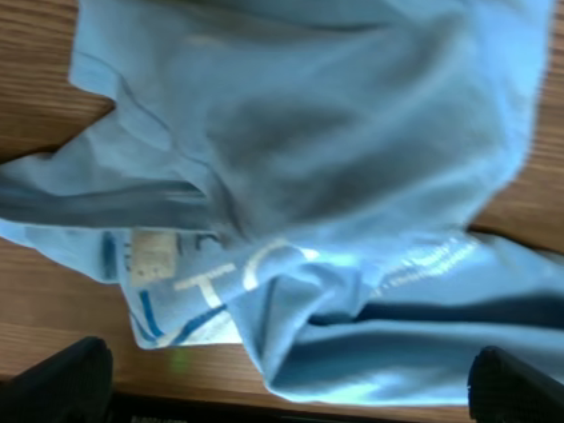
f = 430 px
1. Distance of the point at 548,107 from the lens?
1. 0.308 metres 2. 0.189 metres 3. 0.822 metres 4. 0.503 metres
2
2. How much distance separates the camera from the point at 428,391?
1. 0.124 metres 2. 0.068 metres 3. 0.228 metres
3
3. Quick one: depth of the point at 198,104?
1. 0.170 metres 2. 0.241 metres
1
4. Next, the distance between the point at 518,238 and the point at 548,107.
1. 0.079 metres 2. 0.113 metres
1
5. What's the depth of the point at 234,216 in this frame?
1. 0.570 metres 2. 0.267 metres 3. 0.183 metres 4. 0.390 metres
3
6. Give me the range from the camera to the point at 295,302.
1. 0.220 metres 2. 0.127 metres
1
